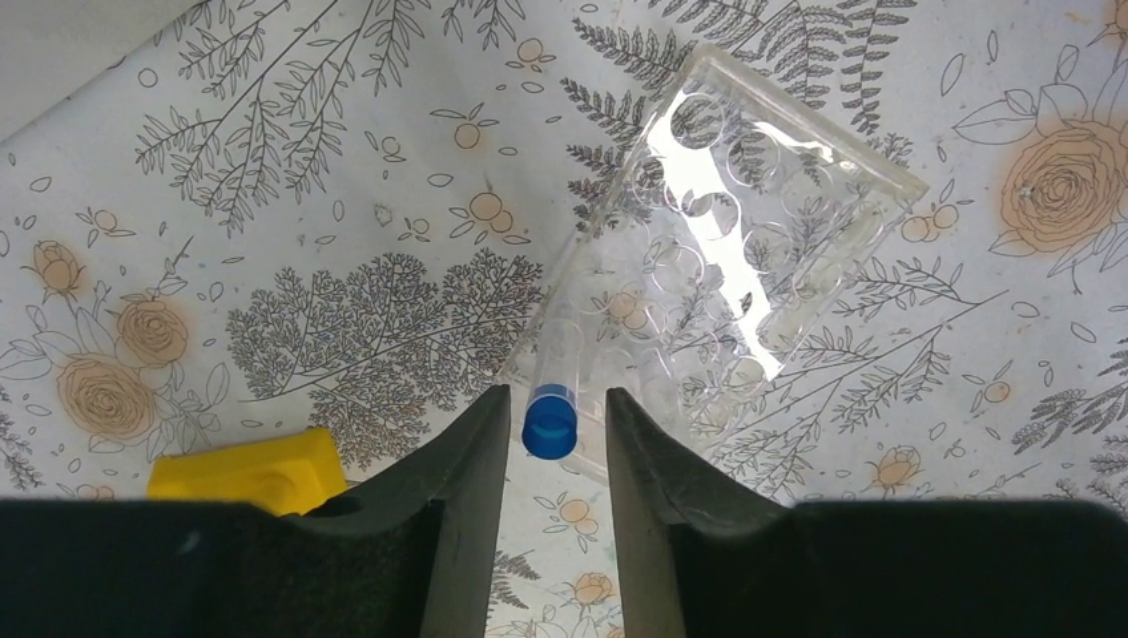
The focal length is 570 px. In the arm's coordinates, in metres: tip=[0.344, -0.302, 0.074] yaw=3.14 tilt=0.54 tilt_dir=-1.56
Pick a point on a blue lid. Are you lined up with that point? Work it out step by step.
Blue lid: at (550, 418)
Where the gripper would land: (558, 397)
Gap right in the image ≈ -0.001 m
Gap up in the image ≈ 0.003 m
Image right, in the arm's axes = (cos(yaw), sin(yaw)) = (cos(3.14), sin(3.14)) = (-1.000, 0.002)
Image up, in the arm's axes = (-sin(yaw), cos(yaw)) = (-0.002, -1.000)
Move = gap right * image right + gap up * image up = -0.001 * (-1.000, 0.002) + 0.003 * (-0.002, -1.000) = (0.001, -0.003) m
Target = tip + move = (0.344, -0.302) + (0.001, -0.003) = (0.345, -0.305) m
Distance to move = sqrt(0.001^2 + (-0.003)^2) = 0.003 m
Lined up (within 0.02 m)? 0.003 < 0.02, so yes
